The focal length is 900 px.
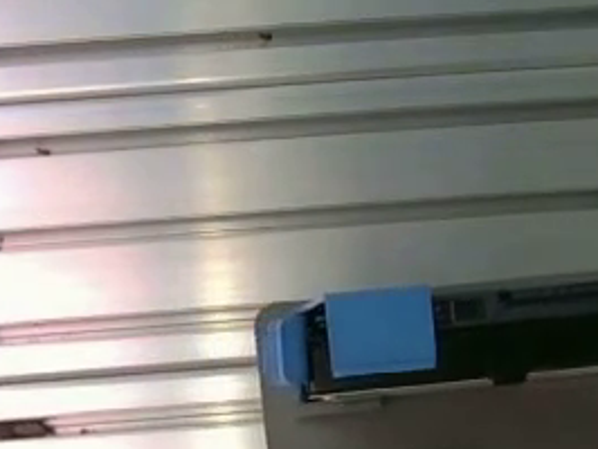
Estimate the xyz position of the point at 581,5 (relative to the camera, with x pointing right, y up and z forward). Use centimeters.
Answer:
(12.3, 9.5, 39.5)

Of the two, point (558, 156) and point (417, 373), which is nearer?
point (417, 373)

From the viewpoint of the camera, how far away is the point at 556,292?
22.1 cm

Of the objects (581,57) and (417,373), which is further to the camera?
(581,57)

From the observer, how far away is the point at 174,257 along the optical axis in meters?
0.387

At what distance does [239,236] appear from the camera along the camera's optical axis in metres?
0.387

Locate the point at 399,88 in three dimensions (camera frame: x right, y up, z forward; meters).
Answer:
(0.044, 0.058, 0.394)

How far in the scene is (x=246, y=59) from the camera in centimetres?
40.2

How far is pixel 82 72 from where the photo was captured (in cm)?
40.5

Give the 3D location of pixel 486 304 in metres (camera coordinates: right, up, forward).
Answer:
(0.047, -0.020, 0.220)

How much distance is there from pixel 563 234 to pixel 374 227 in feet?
0.266

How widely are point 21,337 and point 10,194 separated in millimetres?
62

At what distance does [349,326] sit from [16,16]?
0.261 m

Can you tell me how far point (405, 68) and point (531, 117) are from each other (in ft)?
0.192

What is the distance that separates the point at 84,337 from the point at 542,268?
0.197 meters

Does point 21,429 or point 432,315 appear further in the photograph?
point 21,429

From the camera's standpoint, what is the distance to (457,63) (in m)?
0.395

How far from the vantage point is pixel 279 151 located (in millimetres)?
393

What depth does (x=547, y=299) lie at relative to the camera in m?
0.220

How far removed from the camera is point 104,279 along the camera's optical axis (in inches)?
15.26

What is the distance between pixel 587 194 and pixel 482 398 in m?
0.101
